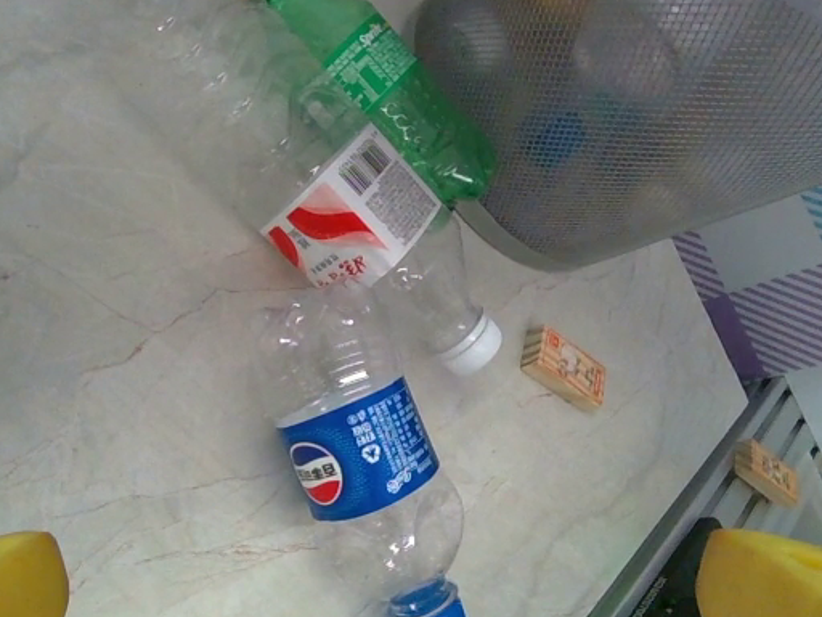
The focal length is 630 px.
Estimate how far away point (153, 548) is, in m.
0.24
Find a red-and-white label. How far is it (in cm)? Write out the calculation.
Location: (355, 222)
Endpoints: (303, 272), (409, 167)
Size in pixels = √((409 − 303)² + (272 − 167)²) = 149 px
Real size ≈ 6.6 cm
Distance from the camera = focal length × real size / size in pixels = 630 × 6.6 / 149 = 27.9 cm
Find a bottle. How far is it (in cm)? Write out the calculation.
Location: (387, 511)
Endpoints: (307, 502), (433, 448)
Size in pixels = √((433 − 307)² + (502 − 448)²) = 137 px
Real size ≈ 5.4 cm
Distance from the camera = focal length × real size / size in pixels = 630 × 5.4 / 137 = 24.8 cm
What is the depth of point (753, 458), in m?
0.48
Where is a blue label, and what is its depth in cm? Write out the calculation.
Location: (362, 455)
Endpoints: (300, 481), (424, 429)
Size in pixels = √((424 − 300)² + (481 − 429)²) = 134 px
Real size ≈ 5.3 cm
Distance from the camera = focal length × real size / size in pixels = 630 × 5.3 / 134 = 24.9 cm
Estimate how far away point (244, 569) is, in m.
0.25
